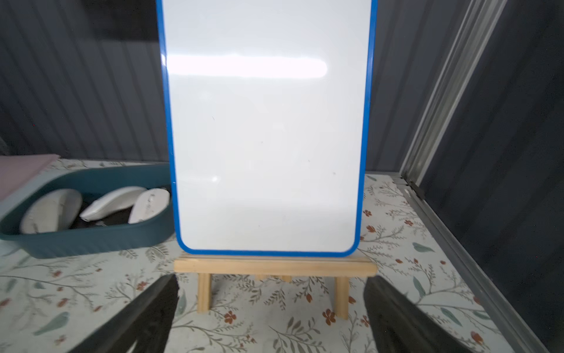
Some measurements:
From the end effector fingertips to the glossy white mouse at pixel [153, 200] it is 13.3in.
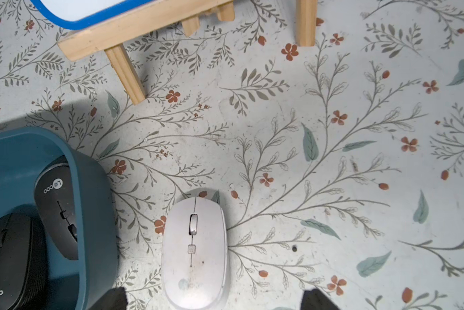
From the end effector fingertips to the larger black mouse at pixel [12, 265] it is 8.9in.
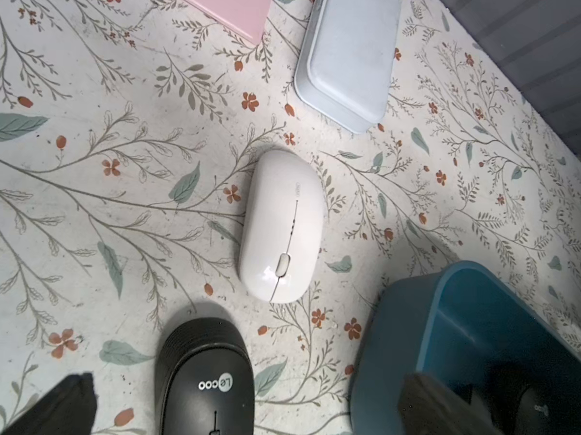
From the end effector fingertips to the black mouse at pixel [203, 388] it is 4.0in.
